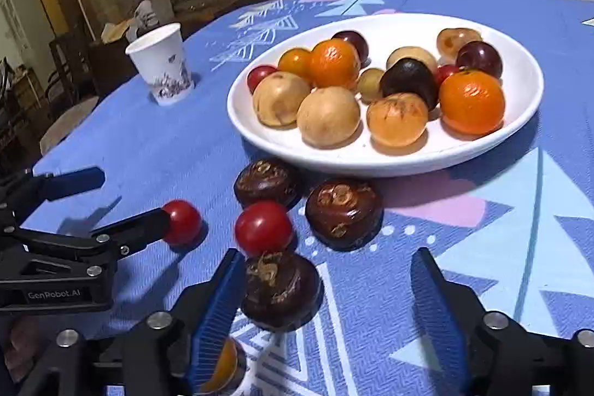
The depth of the plate @ [386, 31] relative to the dark brown fruit @ [344, 209], from the camera's perspective: farther.
the on-screen vertical direction for getting the plate @ [386, 31] to the dark brown fruit @ [344, 209] is down
